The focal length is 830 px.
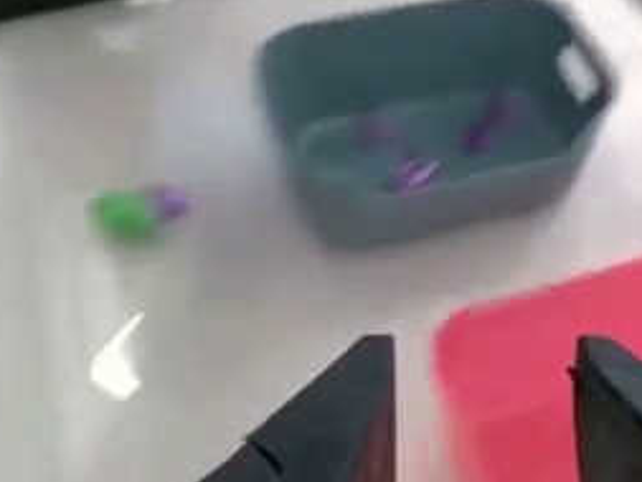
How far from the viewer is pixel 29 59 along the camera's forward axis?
0.504 m

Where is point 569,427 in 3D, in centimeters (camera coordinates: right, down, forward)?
(9.8, 7.3, 31.4)

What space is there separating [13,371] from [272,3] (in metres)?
0.274

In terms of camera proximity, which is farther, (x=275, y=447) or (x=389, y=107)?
(x=389, y=107)

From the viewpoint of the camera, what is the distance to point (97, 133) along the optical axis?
456 mm

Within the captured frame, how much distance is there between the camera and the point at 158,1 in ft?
1.732

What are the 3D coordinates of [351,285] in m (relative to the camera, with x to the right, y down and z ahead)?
(0.015, 0.020, 0.373)

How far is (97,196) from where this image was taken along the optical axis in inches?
16.70

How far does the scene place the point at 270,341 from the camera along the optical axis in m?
0.358

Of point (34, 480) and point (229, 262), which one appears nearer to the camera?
point (34, 480)

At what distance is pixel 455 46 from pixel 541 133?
62mm

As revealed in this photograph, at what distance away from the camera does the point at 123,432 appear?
338mm

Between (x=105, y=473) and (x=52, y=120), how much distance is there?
216 millimetres

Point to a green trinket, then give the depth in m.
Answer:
(143, 211), 0.409 m

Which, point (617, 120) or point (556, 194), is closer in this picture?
point (556, 194)

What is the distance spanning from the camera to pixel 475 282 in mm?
367

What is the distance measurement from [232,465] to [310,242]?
0.319 m

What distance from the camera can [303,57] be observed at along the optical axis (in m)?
0.402
